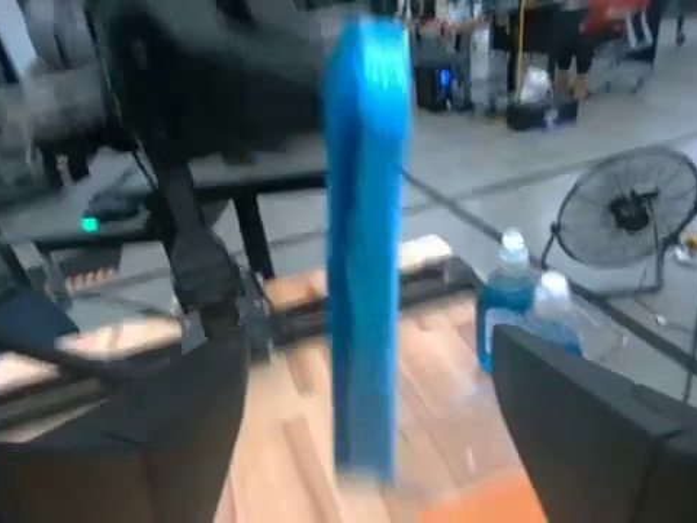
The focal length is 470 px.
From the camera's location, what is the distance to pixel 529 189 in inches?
122.66

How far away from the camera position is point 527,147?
3851mm

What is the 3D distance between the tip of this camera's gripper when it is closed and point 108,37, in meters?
0.115

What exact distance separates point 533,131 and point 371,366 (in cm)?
456.4

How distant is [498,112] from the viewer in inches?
189.26

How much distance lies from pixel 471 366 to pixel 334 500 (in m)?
0.235

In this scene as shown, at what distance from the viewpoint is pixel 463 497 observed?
1.205 ft

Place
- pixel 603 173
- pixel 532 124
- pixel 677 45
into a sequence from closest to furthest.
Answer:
pixel 603 173, pixel 532 124, pixel 677 45

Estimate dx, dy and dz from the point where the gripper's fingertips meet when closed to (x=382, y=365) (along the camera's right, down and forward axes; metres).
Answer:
(0.001, 0.003, -0.009)

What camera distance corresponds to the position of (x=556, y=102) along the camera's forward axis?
4271mm

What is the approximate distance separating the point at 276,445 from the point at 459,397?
0.213 metres

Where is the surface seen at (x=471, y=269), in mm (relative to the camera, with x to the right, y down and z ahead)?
(190, 13, 744)

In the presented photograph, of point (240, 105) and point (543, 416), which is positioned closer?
point (543, 416)

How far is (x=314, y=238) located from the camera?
284.8 centimetres

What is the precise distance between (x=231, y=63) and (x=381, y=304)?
0.086 meters

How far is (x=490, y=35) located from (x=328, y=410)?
5.138 metres

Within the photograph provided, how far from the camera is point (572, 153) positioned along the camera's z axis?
3.612 meters

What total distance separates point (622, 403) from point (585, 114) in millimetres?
5016

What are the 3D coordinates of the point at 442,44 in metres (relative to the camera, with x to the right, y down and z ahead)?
(1.012, -2.357, 5.166)

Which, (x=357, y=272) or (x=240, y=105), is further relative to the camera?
(x=240, y=105)

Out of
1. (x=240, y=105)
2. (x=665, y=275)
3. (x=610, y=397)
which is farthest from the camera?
(x=665, y=275)

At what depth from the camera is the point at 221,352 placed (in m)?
0.086

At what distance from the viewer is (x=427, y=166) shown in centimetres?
372.7

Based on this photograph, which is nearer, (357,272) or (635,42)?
(357,272)

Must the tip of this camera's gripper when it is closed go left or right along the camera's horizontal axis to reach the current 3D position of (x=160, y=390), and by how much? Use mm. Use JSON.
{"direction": "left", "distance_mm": 34}

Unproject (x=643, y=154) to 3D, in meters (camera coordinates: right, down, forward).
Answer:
(1.122, -0.406, 1.833)

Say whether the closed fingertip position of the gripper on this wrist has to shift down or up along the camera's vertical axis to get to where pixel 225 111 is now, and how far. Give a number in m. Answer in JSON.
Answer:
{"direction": "up", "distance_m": 0.066}
